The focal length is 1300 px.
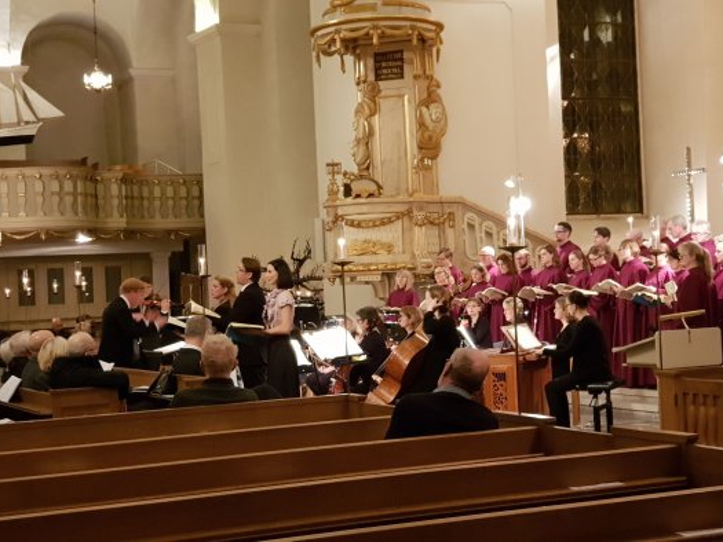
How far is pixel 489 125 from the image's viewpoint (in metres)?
17.4

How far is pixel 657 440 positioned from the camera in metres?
4.88

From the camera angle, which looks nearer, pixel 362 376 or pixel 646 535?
pixel 646 535

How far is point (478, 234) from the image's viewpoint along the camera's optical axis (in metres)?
15.7

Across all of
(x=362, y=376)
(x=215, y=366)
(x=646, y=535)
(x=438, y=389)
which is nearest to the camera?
(x=646, y=535)

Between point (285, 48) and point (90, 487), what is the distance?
17.1 m

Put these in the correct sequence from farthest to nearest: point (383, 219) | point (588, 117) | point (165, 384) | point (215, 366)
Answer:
point (588, 117)
point (383, 219)
point (165, 384)
point (215, 366)

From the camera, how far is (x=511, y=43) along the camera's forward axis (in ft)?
58.1

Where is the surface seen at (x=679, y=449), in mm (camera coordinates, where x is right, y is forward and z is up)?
(1154, 4724, -647)

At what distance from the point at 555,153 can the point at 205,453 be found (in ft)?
42.4

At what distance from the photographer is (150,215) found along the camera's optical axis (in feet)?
74.1

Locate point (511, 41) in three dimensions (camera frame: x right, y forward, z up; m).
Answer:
(2.04, 17.73, 3.12)

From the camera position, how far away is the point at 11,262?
2388 cm

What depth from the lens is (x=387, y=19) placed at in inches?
602

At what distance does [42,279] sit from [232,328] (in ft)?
49.8

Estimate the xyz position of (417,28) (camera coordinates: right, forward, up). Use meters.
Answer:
(0.67, 15.44, 2.88)

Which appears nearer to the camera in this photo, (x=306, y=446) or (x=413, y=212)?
(x=306, y=446)

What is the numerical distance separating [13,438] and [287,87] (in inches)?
603

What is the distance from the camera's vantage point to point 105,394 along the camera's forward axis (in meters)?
8.60

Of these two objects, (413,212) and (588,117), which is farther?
(588,117)

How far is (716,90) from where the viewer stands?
19.4 m

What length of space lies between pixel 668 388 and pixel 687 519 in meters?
4.35

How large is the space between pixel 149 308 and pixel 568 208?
9.95 m
